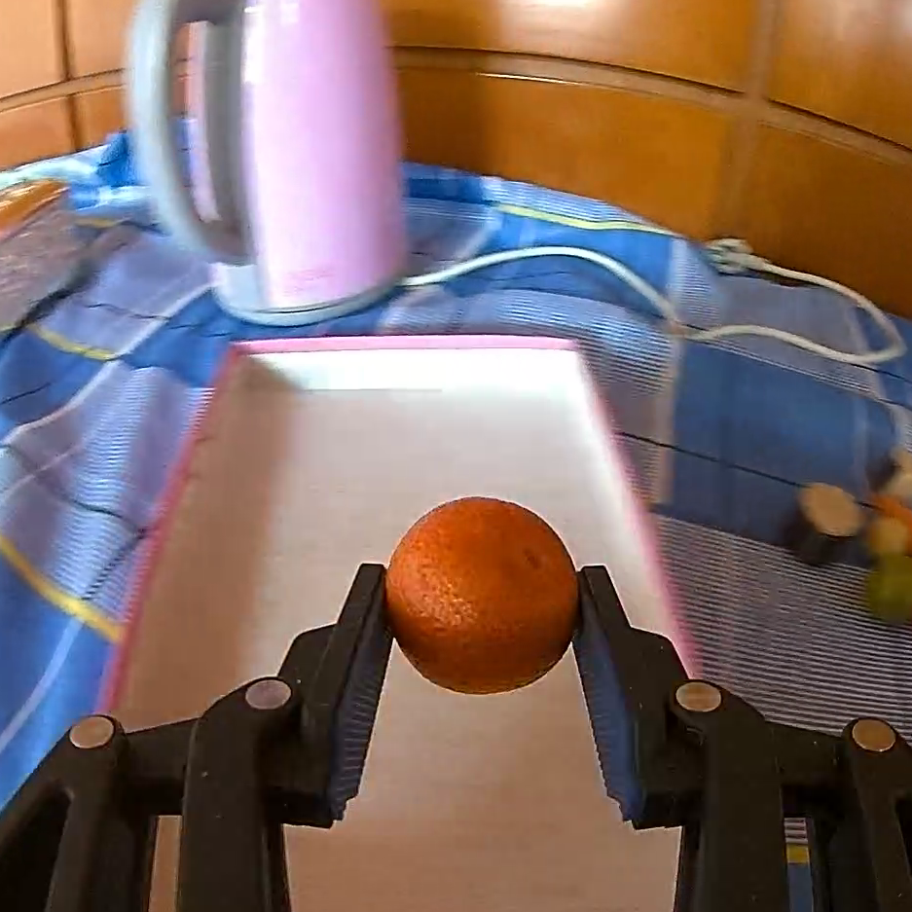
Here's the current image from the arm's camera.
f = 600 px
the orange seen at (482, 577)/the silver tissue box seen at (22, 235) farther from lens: the silver tissue box
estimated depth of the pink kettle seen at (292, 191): 32.2 cm
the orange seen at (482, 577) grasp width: 3.6 cm
